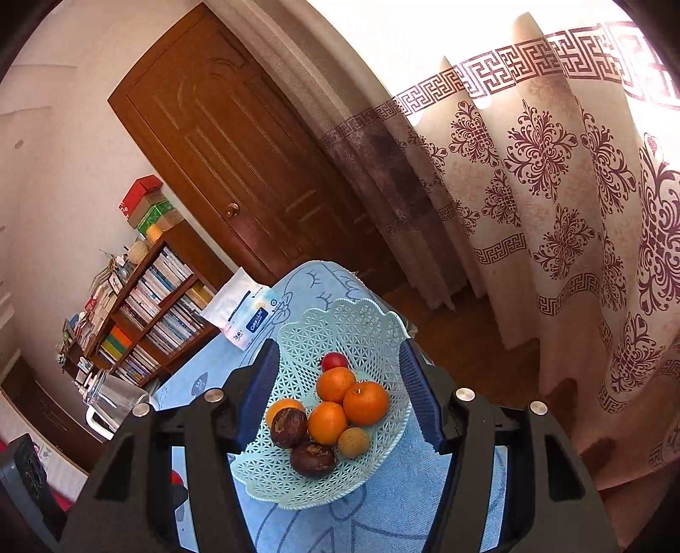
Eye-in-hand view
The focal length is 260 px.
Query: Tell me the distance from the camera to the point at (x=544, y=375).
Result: About 502 millimetres
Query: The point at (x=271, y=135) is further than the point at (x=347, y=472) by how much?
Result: About 946 millimetres
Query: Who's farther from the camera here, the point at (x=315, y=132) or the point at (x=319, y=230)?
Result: The point at (x=319, y=230)
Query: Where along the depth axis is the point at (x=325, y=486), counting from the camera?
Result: About 161 millimetres
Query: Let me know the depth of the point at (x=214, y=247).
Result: About 1352 millimetres
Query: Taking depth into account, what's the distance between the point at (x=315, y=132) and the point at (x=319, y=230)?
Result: About 559 millimetres
